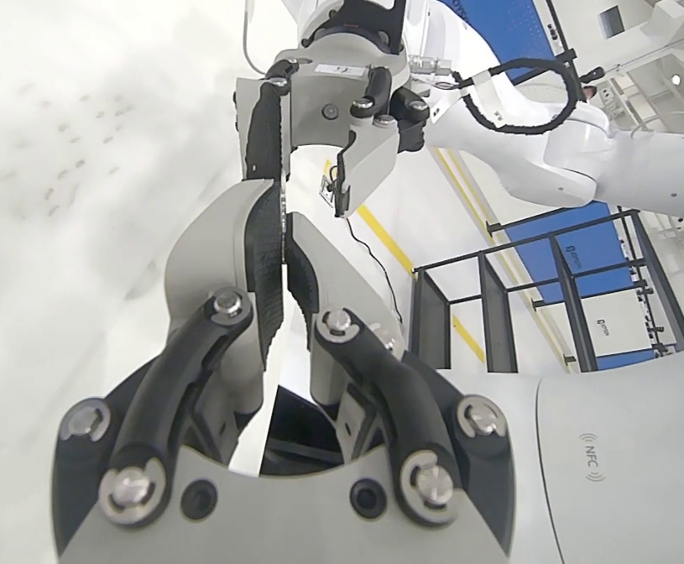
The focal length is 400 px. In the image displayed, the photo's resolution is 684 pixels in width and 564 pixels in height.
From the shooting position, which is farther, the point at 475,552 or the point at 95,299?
the point at 95,299

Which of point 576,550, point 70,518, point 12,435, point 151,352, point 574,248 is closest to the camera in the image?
point 70,518

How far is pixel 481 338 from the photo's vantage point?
10.684 ft

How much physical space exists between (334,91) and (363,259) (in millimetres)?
1819

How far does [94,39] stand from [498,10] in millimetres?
3056

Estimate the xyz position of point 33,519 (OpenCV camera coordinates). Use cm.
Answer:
(-15.1, 11.9, 19.1)

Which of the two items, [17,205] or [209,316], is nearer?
[209,316]

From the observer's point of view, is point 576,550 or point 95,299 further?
point 576,550

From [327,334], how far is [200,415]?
0.032m

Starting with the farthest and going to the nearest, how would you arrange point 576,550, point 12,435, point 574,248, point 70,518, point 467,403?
1. point 574,248
2. point 576,550
3. point 12,435
4. point 467,403
5. point 70,518

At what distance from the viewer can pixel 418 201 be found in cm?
288.7

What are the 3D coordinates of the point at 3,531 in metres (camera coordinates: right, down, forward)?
(-0.157, 0.119, 0.178)

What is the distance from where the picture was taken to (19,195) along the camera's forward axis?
7.81 inches

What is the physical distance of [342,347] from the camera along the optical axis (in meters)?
0.094

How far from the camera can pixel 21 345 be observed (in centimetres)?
19.4

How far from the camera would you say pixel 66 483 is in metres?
0.066

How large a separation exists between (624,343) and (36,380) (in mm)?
5950

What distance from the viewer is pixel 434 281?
8.527ft

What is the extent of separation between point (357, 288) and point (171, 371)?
5.1 cm

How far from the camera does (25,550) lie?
186 millimetres

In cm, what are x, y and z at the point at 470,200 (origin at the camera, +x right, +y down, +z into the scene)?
(126.9, -81.1, 404.5)

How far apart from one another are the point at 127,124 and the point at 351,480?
11.52 inches

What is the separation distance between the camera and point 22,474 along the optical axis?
18.8 centimetres
